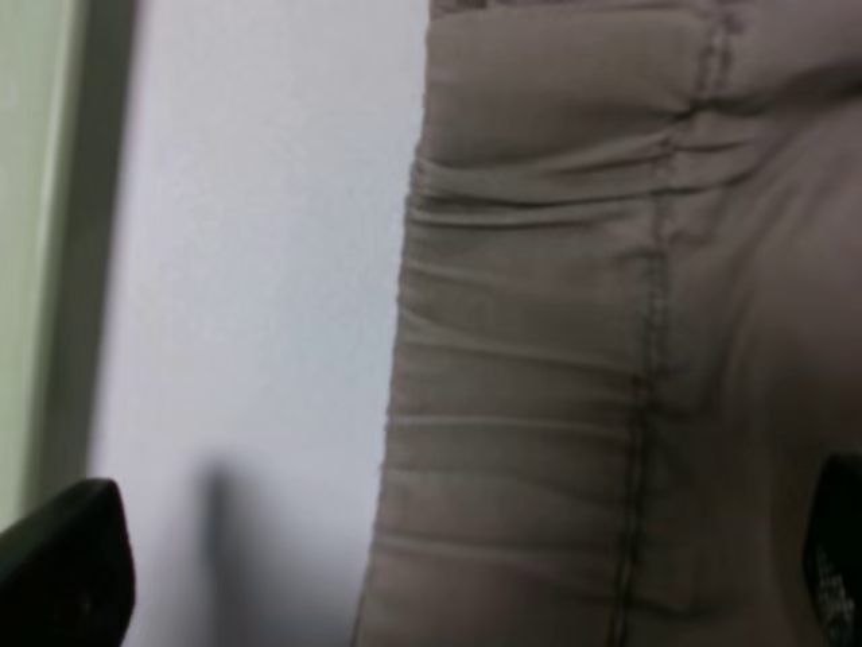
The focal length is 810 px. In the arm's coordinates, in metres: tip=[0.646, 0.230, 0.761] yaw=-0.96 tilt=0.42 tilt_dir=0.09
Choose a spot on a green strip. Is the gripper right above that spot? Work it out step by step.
Green strip: at (28, 202)
Spot straight below the gripper: (460, 527)
Gap right in the image ≈ -0.066 m
Gap up in the image ≈ 0.051 m
Image right, in the arm's axes = (cos(yaw), sin(yaw)) = (cos(-0.96), sin(-0.96)) = (0.574, -0.819)
Image up, in the arm's axes = (-sin(yaw), cos(yaw)) = (0.819, 0.574)
Move = gap right × image right + gap up × image up = -0.066 × (0.574, -0.819) + 0.051 × (0.819, 0.574) = (0.004, 0.083) m
Target = tip + move = (0.646, 0.230) + (0.004, 0.083) = (0.650, 0.313) m
Distance to move = √(0.004² + 0.083²) = 0.083 m
Lined up (within 0.02 m)? 0.083 ≥ 0.02, so no
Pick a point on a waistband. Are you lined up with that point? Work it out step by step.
Waistband: at (538, 337)
Spot straight below the gripper: (460, 527)
Gap right in the image ≈ 0.012 m
Gap up in the image ≈ 0.029 m
Image right, in the arm's axes = (cos(yaw), sin(yaw)) = (cos(-0.96), sin(-0.96)) = (0.574, -0.819)
Image up, in the arm's axes = (-sin(yaw), cos(yaw)) = (0.819, 0.574)
Move = gap right × image right + gap up × image up = 0.012 × (0.574, -0.819) + 0.029 × (0.819, 0.574) = (0.031, 0.007) m
Target = tip + move = (0.646, 0.230) + (0.031, 0.007) = (0.677, 0.237) m
Distance to move = √(0.031² + 0.007²) = 0.032 m
Lined up (within 0.02 m)? 0.032 ≥ 0.02, so no
